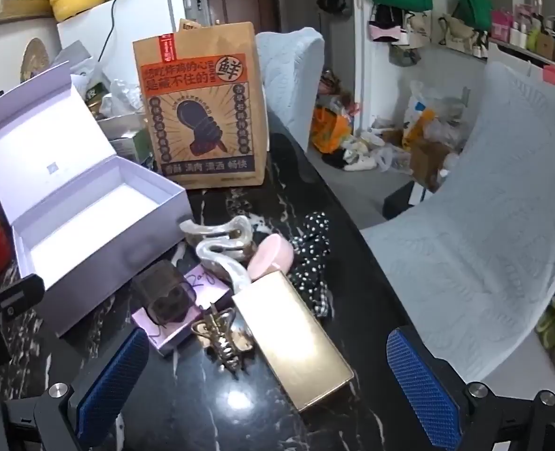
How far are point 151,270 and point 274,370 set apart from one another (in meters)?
0.14

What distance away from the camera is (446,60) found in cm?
164.4

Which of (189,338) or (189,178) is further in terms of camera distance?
(189,178)

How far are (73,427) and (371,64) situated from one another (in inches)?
84.22

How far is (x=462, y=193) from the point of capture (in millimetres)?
630

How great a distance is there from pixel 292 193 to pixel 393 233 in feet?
1.37

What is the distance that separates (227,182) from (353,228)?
7.49 inches

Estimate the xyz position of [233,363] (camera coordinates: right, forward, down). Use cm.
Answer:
(-3.6, 21.6, 11.3)

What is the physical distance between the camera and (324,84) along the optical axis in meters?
2.26

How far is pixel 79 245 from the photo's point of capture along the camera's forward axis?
1.130ft

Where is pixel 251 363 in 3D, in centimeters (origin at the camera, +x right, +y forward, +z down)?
(-2.1, 22.0, 11.4)

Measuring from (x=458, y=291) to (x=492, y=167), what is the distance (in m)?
0.31

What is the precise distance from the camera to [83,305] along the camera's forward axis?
0.25 m

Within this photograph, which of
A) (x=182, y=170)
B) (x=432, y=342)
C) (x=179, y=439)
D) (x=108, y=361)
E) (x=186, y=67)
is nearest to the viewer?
(x=108, y=361)

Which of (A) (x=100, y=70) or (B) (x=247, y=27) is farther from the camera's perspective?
(A) (x=100, y=70)

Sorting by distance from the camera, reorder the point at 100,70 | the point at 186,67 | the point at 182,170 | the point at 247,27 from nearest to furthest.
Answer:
the point at 247,27
the point at 186,67
the point at 182,170
the point at 100,70

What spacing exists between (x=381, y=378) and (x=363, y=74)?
2.01 meters

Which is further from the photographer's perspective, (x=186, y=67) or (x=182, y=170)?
(x=182, y=170)

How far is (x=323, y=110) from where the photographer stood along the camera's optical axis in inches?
77.17

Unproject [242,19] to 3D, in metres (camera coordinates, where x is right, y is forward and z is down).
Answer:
(-0.424, 3.085, -2.703)

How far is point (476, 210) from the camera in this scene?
0.59 meters

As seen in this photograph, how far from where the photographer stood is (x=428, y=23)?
1506 mm

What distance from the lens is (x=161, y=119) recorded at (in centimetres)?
35.3
